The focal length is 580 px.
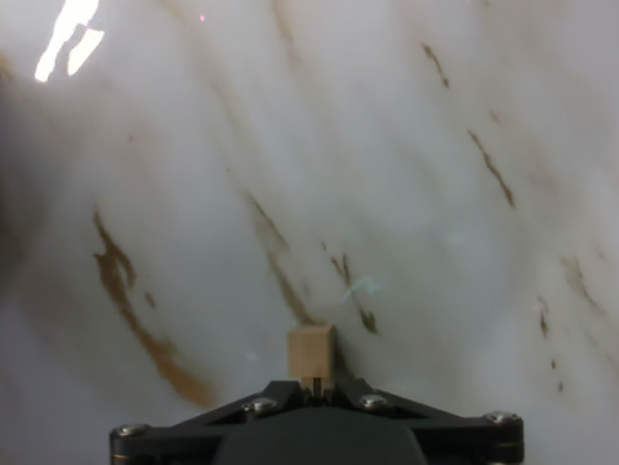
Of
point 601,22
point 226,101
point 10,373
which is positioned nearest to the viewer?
point 601,22

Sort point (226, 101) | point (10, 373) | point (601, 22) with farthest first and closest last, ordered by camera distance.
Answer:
point (10, 373)
point (226, 101)
point (601, 22)

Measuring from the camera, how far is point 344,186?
0.271 m

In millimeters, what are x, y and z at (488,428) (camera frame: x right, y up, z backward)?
(35, -38, -114)

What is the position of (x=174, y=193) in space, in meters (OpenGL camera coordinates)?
(-0.066, 0.019, -0.288)

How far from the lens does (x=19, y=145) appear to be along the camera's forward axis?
11.97 inches

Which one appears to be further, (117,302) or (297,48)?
(117,302)

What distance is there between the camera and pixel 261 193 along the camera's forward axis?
0.915ft

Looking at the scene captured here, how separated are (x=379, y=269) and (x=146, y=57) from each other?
0.154 m

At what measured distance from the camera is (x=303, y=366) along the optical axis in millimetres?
258

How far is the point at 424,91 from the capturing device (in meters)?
0.262

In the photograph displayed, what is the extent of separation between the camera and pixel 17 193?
30.5 cm

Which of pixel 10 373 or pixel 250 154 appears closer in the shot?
pixel 250 154

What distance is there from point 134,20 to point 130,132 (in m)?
0.055

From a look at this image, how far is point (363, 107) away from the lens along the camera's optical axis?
268 mm

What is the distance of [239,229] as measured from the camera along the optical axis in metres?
0.282

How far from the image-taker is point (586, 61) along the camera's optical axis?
24.7 cm

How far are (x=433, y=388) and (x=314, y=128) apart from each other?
132 millimetres

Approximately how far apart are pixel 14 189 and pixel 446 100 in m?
0.221

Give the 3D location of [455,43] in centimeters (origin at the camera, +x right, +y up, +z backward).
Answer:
(6.5, 8.4, -25.8)

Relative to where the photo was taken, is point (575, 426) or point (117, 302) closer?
point (575, 426)

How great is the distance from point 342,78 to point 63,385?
8.17 inches

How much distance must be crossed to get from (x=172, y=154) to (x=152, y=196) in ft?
0.076
